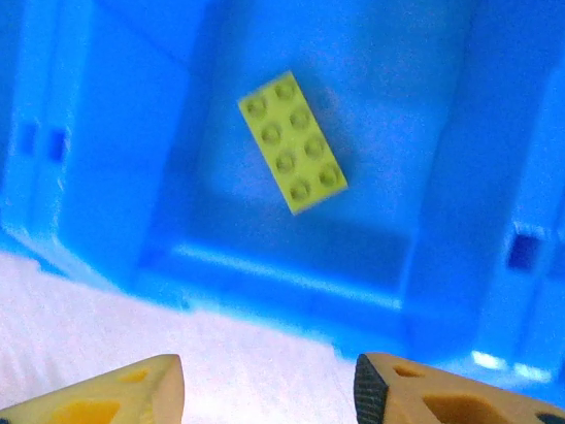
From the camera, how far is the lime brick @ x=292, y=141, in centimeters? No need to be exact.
21 centimeters.
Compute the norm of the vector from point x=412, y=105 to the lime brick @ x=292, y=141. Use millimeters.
66 millimeters
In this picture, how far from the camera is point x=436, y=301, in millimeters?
159 millimeters.
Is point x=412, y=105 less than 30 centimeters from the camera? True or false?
True.
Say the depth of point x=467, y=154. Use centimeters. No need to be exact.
Roughly 17 centimeters from the viewpoint.
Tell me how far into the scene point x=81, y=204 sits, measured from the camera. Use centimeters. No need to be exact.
Depth: 14 centimeters.
